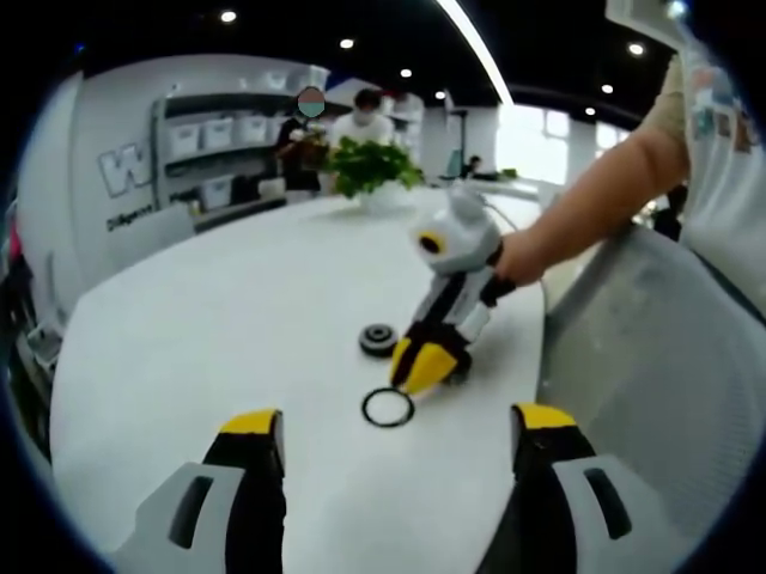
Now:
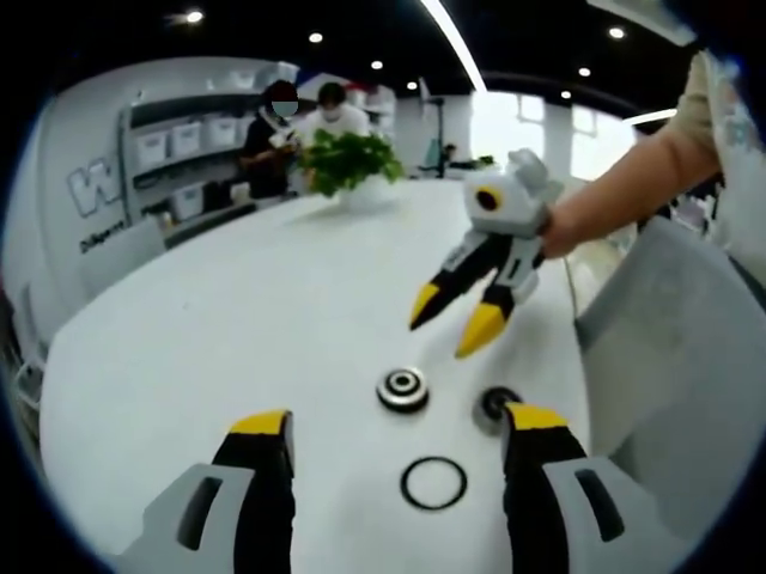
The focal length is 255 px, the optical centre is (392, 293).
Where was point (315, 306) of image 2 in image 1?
[325, 284]
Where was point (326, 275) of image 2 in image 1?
[337, 262]
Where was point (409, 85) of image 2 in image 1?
[438, 94]
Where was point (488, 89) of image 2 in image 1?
[515, 102]
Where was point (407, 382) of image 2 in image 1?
[381, 333]
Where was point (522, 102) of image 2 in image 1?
[548, 117]
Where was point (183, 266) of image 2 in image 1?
[213, 248]
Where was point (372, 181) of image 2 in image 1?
[390, 187]
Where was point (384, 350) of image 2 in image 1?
[373, 317]
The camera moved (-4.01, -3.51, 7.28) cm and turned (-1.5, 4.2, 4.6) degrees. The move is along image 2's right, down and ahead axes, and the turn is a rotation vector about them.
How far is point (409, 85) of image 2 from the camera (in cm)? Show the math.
In image 1: (438, 94)
Lens distortion: too large to triangulate
Depth: about 378.2 cm
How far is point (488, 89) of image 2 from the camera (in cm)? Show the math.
In image 1: (515, 102)
Lens distortion: too large to triangulate
Depth: about 343.2 cm
